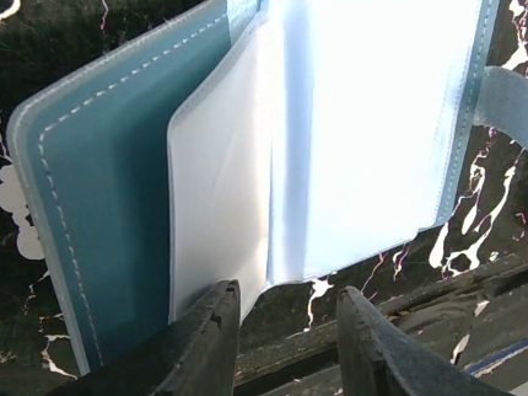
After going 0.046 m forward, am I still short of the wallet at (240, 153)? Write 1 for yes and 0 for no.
0
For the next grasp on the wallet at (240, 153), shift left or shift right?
left
